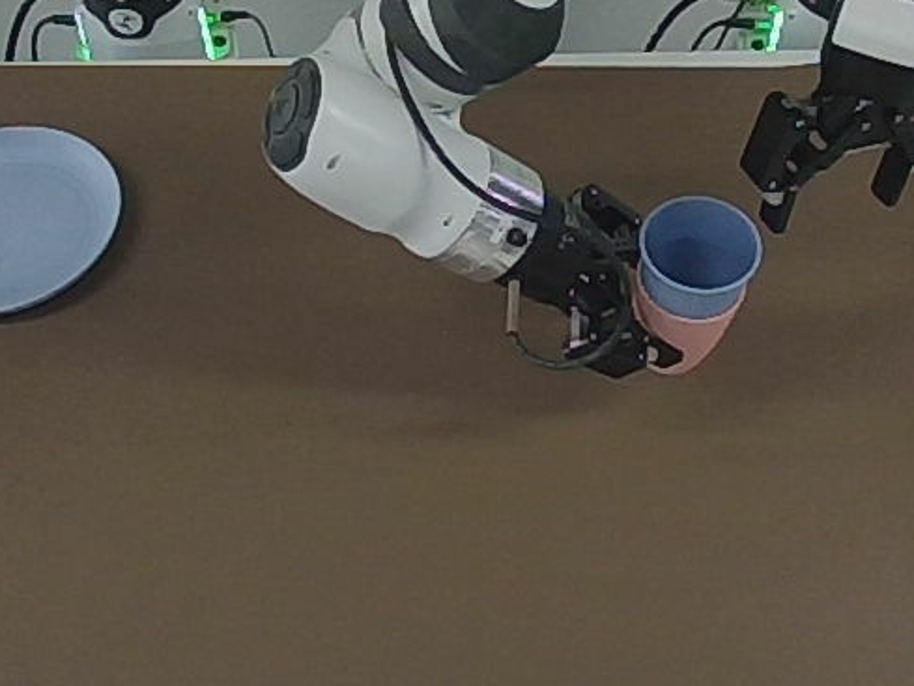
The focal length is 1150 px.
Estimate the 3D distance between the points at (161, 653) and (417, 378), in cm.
30.6
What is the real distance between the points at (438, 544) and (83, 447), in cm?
31.3
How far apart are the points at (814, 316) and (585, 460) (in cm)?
26.4
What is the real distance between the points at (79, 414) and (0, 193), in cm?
26.6
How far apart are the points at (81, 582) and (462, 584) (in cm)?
29.9
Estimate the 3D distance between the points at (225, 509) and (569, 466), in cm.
28.7
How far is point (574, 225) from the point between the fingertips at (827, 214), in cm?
17.1
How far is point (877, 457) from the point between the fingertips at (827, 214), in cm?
29.5
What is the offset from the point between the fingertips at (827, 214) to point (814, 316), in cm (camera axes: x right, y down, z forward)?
6.8, 7.7, 28.1
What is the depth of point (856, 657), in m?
0.88
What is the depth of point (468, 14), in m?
0.68
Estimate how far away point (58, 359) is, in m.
1.02
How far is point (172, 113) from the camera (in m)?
1.20
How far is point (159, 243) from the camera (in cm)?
109.9
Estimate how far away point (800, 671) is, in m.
0.87
